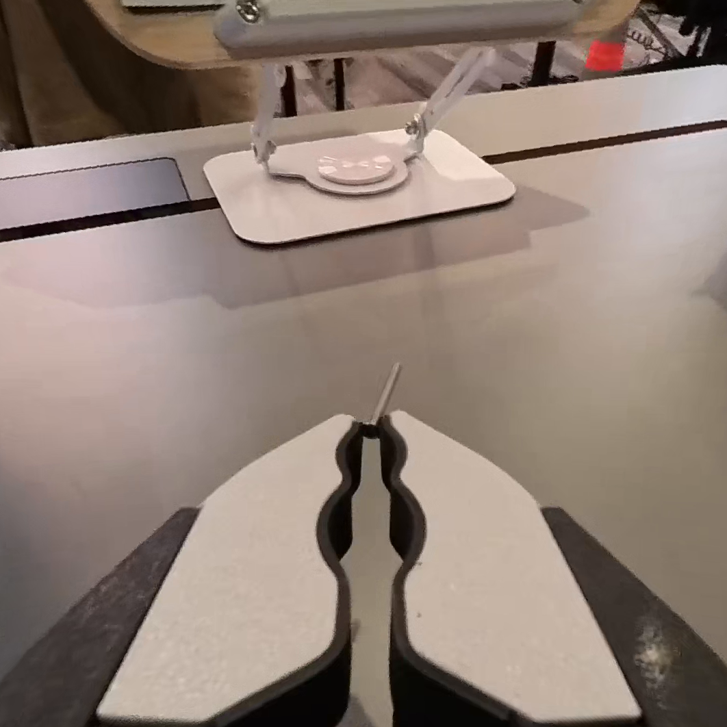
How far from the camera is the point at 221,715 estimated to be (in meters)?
0.057

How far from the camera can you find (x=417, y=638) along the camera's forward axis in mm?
67

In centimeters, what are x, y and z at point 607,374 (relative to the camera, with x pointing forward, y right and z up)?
(29.6, 13.1, -0.9)

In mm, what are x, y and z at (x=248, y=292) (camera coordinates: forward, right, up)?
(362, -72, 40)

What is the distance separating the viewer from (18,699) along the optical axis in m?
0.059

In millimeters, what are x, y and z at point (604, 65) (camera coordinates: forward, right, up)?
(1715, 682, 809)

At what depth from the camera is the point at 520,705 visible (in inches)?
2.27

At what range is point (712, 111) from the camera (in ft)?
2.044

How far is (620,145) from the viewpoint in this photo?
0.553 m

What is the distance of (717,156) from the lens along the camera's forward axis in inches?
20.86

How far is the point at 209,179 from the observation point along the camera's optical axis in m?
0.484

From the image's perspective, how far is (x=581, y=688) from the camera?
0.195 ft
